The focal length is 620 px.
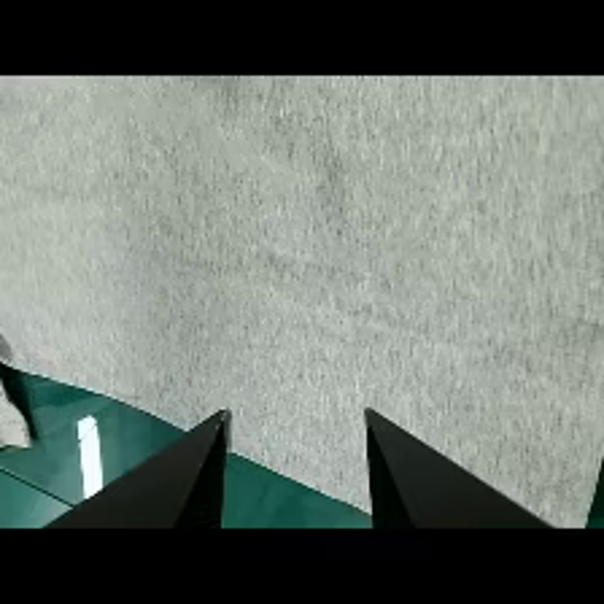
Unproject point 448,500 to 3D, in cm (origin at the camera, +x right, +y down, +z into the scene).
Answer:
(3.4, 3.0, 11.1)

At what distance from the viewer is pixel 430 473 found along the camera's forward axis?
4.84 inches

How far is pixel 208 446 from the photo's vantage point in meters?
0.142

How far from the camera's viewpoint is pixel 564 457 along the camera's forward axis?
0.271 metres

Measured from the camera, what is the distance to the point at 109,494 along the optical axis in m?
0.117

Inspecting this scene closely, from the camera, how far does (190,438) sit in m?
0.146

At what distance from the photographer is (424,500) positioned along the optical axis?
113 millimetres

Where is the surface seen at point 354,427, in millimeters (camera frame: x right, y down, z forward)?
(49, 49, 330)

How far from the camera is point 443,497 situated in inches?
4.42

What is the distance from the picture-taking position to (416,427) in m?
0.308

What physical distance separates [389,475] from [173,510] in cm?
4.7

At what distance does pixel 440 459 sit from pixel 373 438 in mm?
20

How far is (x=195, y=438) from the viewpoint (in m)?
0.146

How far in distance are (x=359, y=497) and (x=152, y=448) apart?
0.167 m

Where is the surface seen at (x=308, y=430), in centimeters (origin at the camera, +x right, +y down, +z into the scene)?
(2.6, 5.3, 34.8)
